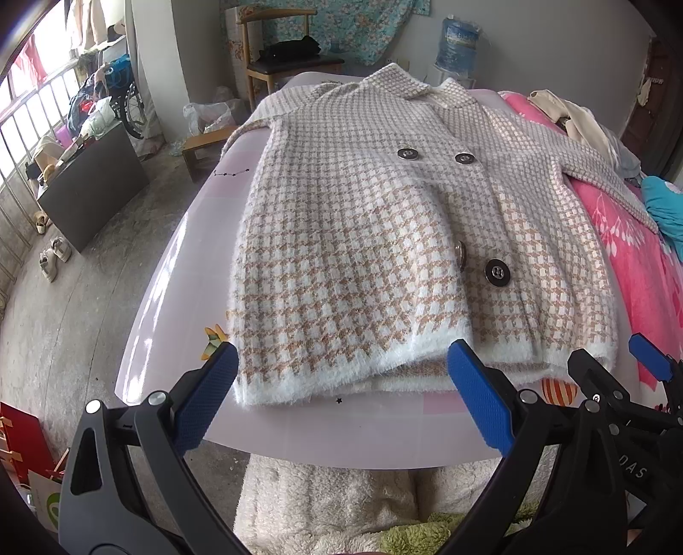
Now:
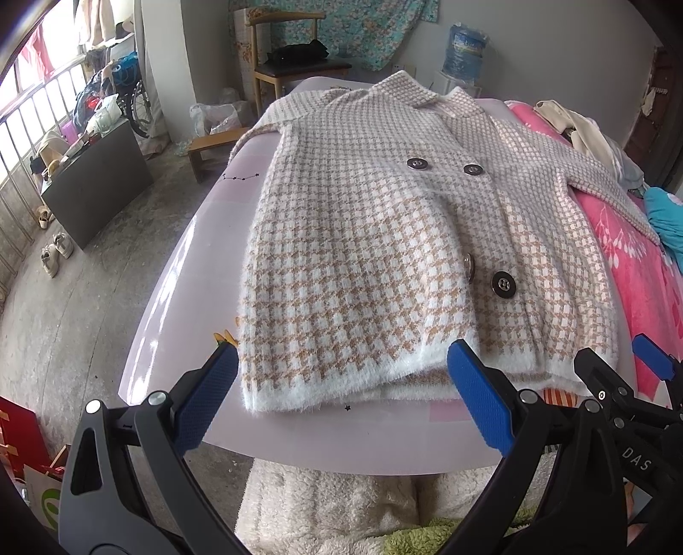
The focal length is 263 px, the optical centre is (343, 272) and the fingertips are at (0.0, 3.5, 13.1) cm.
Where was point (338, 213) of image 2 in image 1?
[327, 205]
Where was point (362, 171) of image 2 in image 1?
[351, 163]
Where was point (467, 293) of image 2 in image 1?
[458, 281]
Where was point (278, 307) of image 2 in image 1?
[266, 299]
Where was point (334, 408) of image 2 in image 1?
[325, 401]
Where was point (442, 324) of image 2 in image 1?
[432, 313]
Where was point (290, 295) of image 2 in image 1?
[279, 287]
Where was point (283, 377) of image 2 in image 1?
[273, 369]
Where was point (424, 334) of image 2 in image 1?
[415, 324]
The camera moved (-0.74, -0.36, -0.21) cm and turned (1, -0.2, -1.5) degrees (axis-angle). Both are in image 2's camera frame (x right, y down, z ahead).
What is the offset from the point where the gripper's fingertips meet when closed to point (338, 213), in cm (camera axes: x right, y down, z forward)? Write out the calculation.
Same point in image 1: (327, 205)
Lens distortion: small
Corrected for the turn = (327, 205) rotated by (-1, 0.2, 1.5) degrees = (330, 209)
Shift in x = 330 − 338 = -8 px, too small to triangulate
Depth by eye ≈ 23.6 cm
Right of the camera = (x − centre x) × depth ÷ focal length = (338 − 343) × 23.6 ÷ 263 = -0.4 cm
Down from the camera = (y − centre y) × depth ÷ focal length = (213 − 272) × 23.6 ÷ 263 = -5.3 cm
Offset = (right, down, depth) − fingertips = (-0.4, -5.3, 23.6) − (0.0, 3.5, 13.1) = (-0.4, -8.8, 10.5) cm
Between the fingers? no
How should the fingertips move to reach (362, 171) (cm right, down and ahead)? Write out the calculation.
Same point in image 1: (351, 163)
Lens distortion: small
Corrected for the turn = (351, 163) rotated by (-1, 0.2, 1.5) degrees = (355, 169)
Shift in x = 355 − 362 = -7 px, too small to triangulate
Depth by eye ≈ 27.0 cm
Right of the camera ≈ 2.0 cm
Down from the camera ≈ -10.9 cm
Offset = (right, down, depth) − fingertips = (2.0, -10.9, 27.0) − (0.0, 3.5, 13.1) = (2.0, -14.4, 13.9) cm
Between the fingers? no
